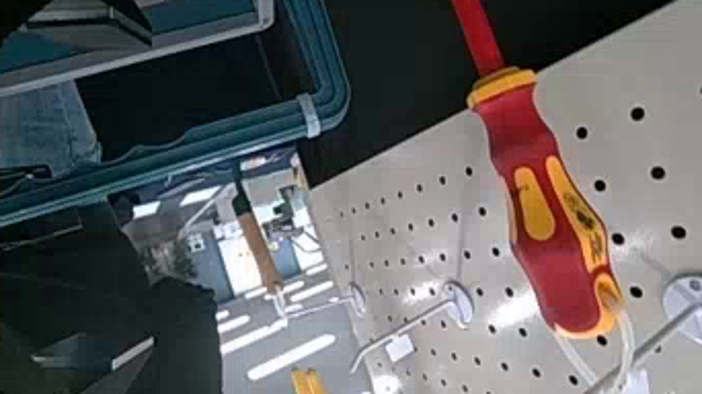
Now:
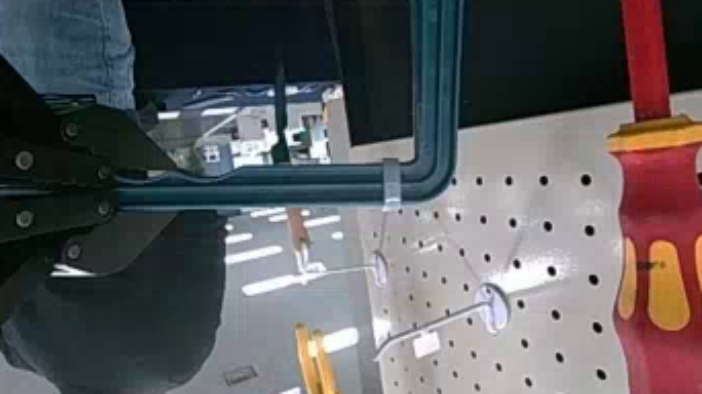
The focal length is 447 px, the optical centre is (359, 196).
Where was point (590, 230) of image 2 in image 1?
hidden
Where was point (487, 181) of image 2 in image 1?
[426, 186]
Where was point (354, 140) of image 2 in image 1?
[311, 182]
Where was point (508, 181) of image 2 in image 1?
[441, 181]
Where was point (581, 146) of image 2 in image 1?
hidden
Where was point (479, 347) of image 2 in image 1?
[457, 347]
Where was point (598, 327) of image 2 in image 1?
hidden
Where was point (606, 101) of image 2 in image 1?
hidden
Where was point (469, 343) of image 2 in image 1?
[448, 346]
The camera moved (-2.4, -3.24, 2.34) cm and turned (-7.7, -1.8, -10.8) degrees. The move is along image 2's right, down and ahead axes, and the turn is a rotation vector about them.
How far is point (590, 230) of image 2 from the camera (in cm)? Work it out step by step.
In image 1: hidden, so can't triangulate
Depth ≈ 25.4 cm
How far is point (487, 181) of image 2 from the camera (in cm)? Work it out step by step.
In image 1: (426, 186)
Lens distortion: small
Corrected for the turn = (426, 186) rotated by (7.7, 1.8, 10.8) degrees = (448, 140)
Parallax in y = 140 − 181 = -41 px
Pixels from centre = 140 − 196 = -56 px
Depth = (focal length × move down − pixels from centre × move ahead) / parallax = (447 × (-3.24) − (-56) × 2.34) / (-41) = (-1448.28 − (-131.04)) / (-41) = -1317.24 / (-41) = 32.1 cm
